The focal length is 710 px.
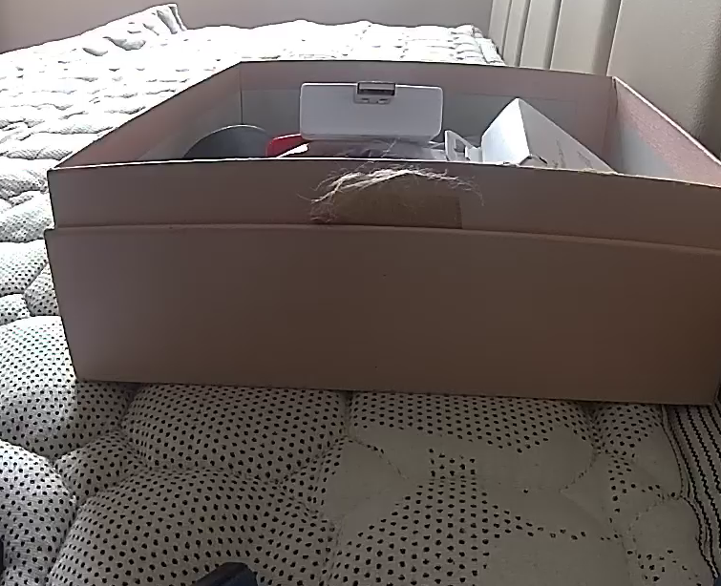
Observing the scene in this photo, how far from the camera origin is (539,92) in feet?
1.108

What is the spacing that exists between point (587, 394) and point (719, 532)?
0.054 metres

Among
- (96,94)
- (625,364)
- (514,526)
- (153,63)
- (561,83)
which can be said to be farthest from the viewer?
(153,63)

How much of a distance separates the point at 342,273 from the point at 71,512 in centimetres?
9.4

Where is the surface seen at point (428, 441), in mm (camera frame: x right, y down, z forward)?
(17, 39, 183)

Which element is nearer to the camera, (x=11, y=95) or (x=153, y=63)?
(x=11, y=95)

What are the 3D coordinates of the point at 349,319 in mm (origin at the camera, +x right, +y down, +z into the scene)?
(-3, 7, 183)

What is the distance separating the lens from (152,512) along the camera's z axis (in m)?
0.165

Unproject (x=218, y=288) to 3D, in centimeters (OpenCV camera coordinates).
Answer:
(-3.7, -0.2, 18.2)

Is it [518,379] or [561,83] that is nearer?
[518,379]

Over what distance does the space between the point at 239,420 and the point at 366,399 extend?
0.036 m

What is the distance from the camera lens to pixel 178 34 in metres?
1.208

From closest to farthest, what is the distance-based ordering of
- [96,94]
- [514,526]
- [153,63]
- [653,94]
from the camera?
[514,526], [653,94], [96,94], [153,63]

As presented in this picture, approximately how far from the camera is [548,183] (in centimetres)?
16.2

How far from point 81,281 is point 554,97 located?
0.246m

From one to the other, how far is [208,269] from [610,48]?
317 millimetres

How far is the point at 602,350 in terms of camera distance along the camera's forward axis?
182mm

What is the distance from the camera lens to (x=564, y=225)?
6.54 inches

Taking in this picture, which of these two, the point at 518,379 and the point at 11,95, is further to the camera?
the point at 11,95

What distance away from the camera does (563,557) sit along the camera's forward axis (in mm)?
146

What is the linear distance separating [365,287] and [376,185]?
0.089 feet

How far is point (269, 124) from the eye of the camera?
35.6 cm

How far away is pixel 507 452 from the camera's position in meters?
0.177
